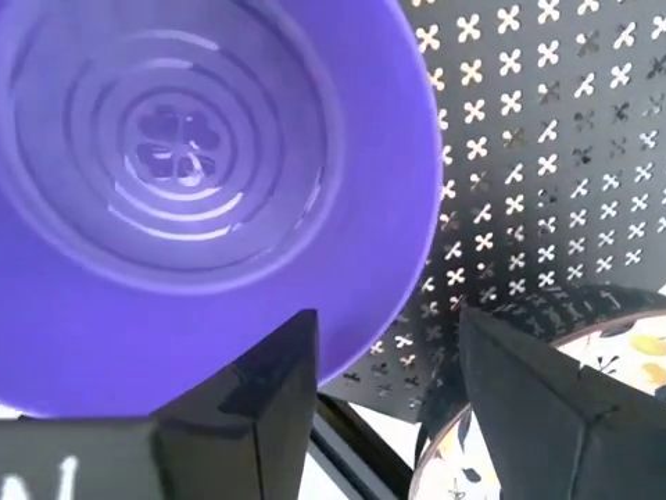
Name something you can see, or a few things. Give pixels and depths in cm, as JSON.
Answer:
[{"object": "blue mini bowl", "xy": [182, 181], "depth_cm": 13.8}]

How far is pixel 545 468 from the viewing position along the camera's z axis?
6.6 centimetres

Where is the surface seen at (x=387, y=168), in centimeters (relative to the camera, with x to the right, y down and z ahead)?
(1.3, -2.0, 10.9)

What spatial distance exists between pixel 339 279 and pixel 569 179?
8.8cm

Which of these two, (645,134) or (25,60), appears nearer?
(25,60)

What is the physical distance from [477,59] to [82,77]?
0.11m

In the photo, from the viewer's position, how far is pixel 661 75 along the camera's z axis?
136 mm

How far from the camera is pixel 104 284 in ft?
0.46

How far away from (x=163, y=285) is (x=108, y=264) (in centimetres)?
1.7

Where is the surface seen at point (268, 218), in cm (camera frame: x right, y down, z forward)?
(-2.0, -1.0, 14.4)

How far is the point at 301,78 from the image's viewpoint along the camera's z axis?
12.4cm

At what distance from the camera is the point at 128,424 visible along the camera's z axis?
36 millimetres

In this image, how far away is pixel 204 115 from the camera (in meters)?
0.13

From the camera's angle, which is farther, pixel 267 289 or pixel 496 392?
pixel 267 289

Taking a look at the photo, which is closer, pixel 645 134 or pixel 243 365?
pixel 243 365

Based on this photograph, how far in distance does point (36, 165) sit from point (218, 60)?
60 millimetres

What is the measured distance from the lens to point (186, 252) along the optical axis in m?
0.15

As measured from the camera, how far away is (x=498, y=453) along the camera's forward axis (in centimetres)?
8.3
